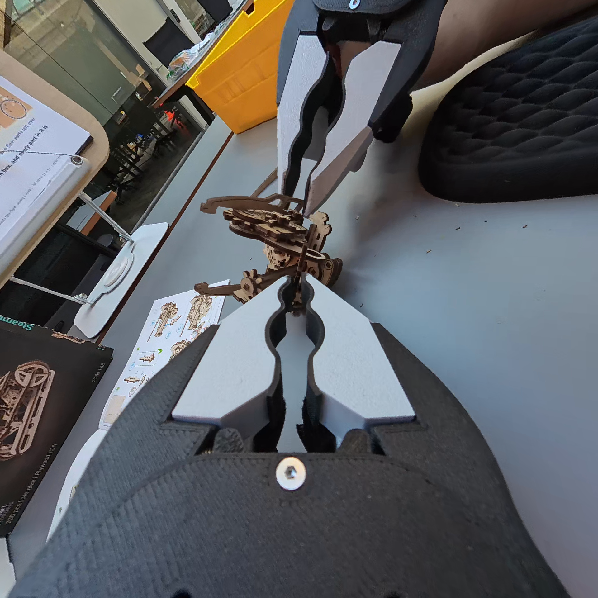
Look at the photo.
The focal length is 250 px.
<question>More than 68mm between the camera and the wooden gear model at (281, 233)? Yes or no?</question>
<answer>Yes</answer>
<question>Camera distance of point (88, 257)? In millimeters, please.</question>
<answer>Point (88, 257) sits about 1123mm away.</answer>
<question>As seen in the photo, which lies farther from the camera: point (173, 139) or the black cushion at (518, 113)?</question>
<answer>It's point (173, 139).</answer>
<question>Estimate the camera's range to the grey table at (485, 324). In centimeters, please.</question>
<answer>It's about 12.4cm away.</answer>
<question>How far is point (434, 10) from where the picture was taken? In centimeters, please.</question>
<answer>12.7cm or so.</answer>
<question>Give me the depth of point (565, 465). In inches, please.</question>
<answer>The camera is 3.6in from point (565, 465).</answer>
